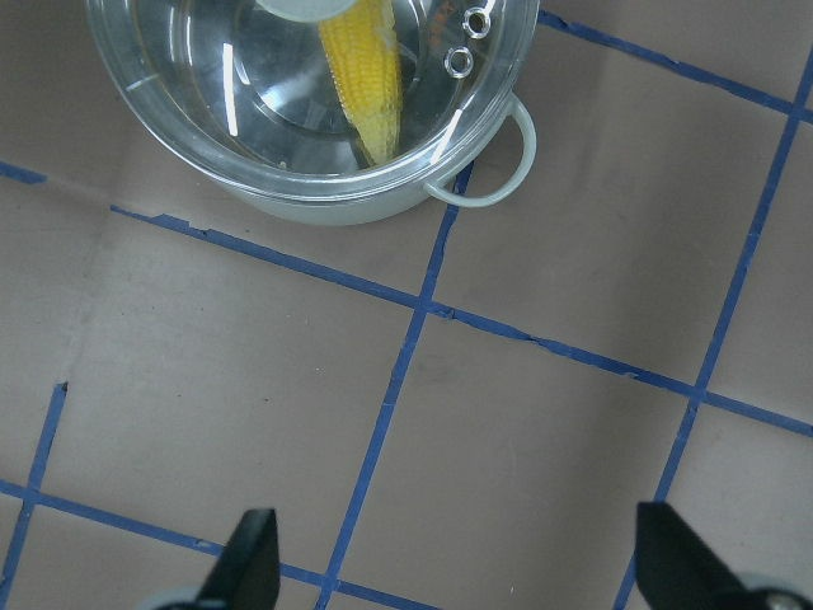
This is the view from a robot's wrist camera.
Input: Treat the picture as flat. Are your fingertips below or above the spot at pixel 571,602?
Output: above
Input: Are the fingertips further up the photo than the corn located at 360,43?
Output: no
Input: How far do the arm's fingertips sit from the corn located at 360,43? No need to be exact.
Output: about 12 in
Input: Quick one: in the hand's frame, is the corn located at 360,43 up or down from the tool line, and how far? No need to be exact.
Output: up: 8 in
